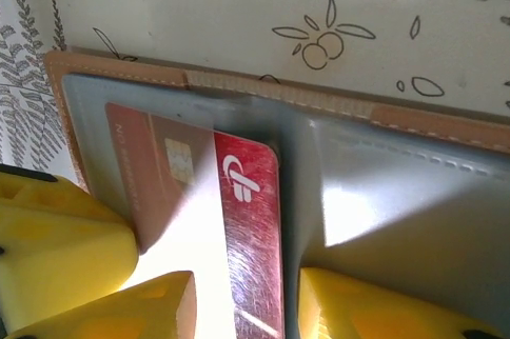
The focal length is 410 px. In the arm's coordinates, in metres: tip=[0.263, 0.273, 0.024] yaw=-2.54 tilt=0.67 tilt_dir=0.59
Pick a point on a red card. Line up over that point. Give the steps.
Red card: pixel (255, 228)
Spot straight below the gripper: (258, 278)
Offset right in the picture: about -0.001 m
Offset up in the picture: about 0.014 m
Picture right, in the arm's axes = (cos(yaw), sin(yaw)) = (cos(-2.54), sin(-2.54)) = (-0.824, -0.566)
Picture up, in the arm's axes = (-sin(yaw), cos(yaw)) = (0.566, -0.824)
Move = offset right * picture right + offset up * picture up = -0.001 * (-0.824, -0.566) + 0.014 * (0.566, -0.824) = (0.009, -0.011) m
Goal = tip + move = (0.263, 0.273) + (0.009, -0.011) = (0.272, 0.262) m
Distance to move = sqrt(0.009^2 + (-0.011)^2) = 0.014 m
Lined up already (within 0.02 m)? 0.014 < 0.02, so yes
